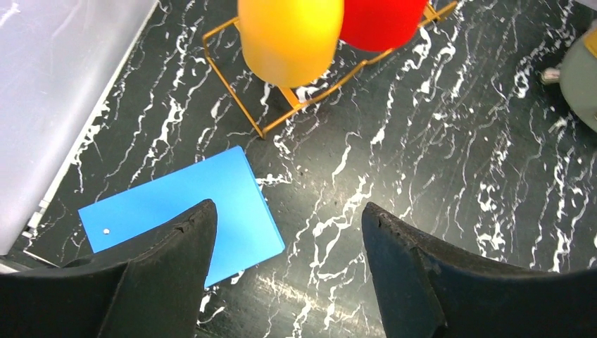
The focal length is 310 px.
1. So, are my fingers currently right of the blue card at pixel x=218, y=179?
Yes
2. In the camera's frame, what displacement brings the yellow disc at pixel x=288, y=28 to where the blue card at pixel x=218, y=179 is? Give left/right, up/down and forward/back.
Left 10.1 centimeters; down 10.3 centimeters; forward 22.7 centimeters
